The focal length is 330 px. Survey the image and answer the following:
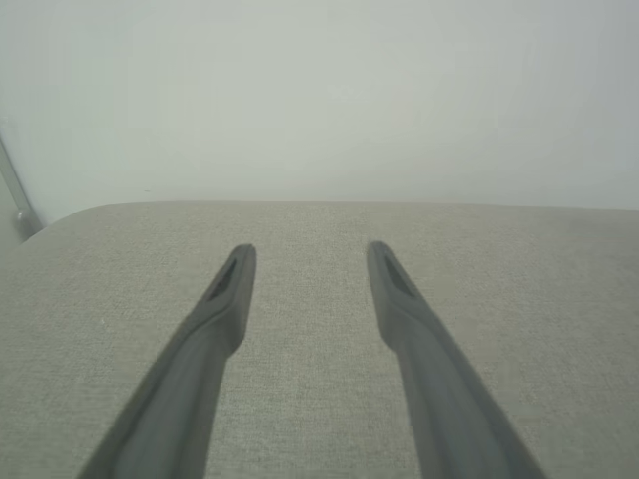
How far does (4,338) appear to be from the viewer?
0.856 ft

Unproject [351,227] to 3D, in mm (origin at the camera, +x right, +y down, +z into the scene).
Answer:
(41, -16, 410)

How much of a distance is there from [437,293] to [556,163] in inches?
21.58

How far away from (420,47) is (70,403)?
2.115 feet

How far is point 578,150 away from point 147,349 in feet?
2.611

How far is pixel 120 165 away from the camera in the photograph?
67.6 cm

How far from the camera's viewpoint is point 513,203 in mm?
692

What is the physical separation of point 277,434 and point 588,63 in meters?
0.751

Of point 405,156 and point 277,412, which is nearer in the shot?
point 277,412

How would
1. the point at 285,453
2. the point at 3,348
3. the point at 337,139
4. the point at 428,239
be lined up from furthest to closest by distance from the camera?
the point at 337,139 → the point at 428,239 → the point at 3,348 → the point at 285,453

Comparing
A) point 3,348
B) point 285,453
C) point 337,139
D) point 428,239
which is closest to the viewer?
point 285,453

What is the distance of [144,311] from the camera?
284 mm

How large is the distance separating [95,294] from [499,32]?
0.691 meters

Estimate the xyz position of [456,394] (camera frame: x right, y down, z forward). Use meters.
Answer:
(0.026, 0.029, 0.061)

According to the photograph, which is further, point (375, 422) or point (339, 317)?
point (339, 317)

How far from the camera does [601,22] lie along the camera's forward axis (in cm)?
51.0

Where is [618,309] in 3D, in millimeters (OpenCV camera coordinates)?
(270, 64, 281)

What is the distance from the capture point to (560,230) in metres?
0.409

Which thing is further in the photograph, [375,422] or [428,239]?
[428,239]

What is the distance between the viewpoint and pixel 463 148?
0.632 meters

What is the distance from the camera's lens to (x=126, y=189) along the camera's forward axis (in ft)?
2.314

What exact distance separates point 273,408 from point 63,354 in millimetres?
168

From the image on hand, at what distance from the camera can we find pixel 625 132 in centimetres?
60.3
